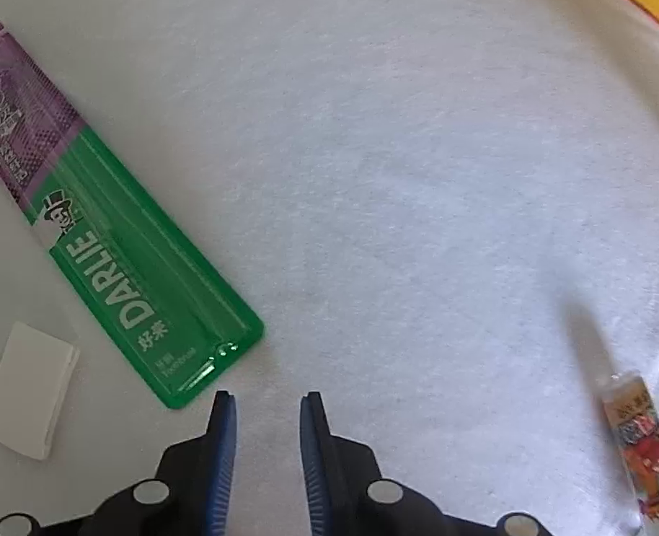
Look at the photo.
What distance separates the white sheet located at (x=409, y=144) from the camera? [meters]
Approx. 0.164m
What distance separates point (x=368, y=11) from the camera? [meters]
Approx. 0.184m
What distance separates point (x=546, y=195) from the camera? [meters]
Approx. 0.165m
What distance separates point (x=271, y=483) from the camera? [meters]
Approx. 0.127m
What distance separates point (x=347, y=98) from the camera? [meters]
Approx. 0.168m
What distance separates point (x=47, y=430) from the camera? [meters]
Approx. 0.123m
